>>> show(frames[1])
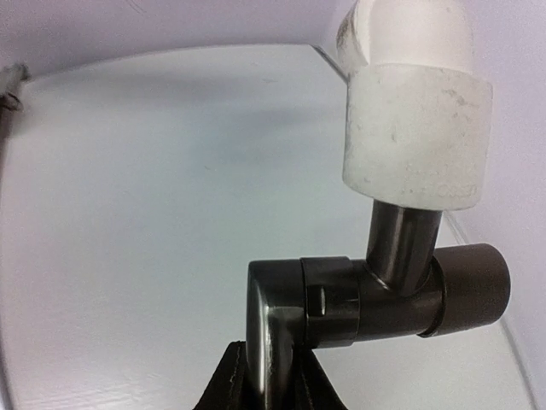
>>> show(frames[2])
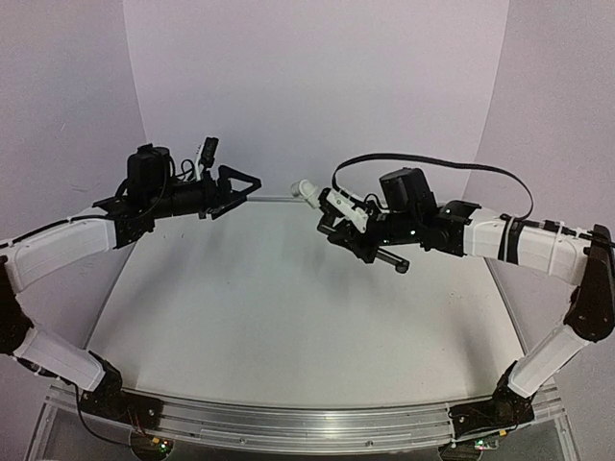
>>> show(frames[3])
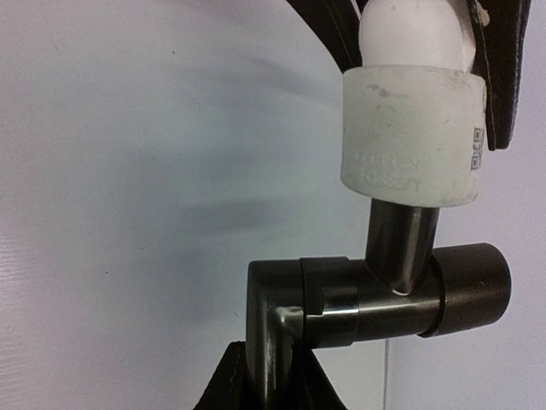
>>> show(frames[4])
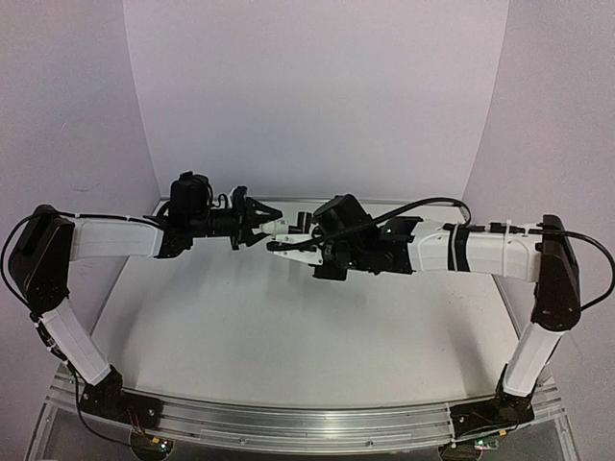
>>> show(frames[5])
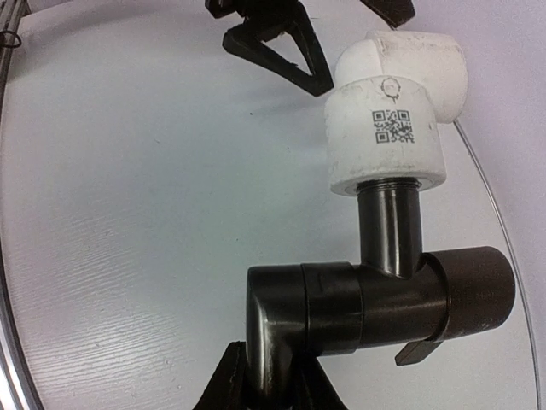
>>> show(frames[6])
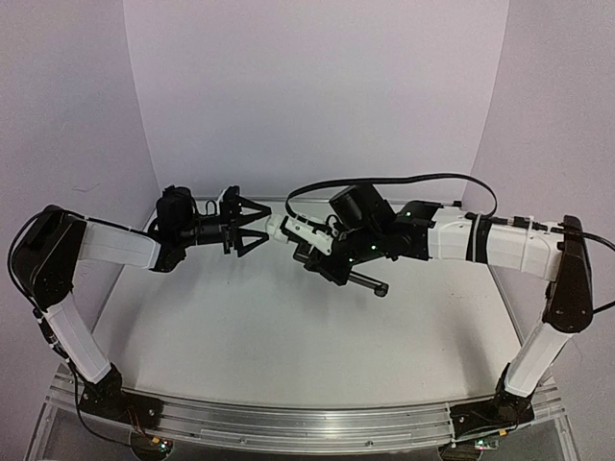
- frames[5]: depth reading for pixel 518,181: 39.0cm
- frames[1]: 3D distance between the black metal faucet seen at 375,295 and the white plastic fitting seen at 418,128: 4.5cm
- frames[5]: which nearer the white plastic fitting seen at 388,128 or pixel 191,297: the white plastic fitting seen at 388,128
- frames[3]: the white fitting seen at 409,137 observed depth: 6.0cm
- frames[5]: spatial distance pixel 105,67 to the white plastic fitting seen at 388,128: 39.2cm
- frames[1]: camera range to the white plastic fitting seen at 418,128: 6.2cm
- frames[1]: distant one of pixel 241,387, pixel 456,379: pixel 456,379
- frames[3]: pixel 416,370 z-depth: 50.4cm
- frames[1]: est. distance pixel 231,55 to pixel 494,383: 81.0cm
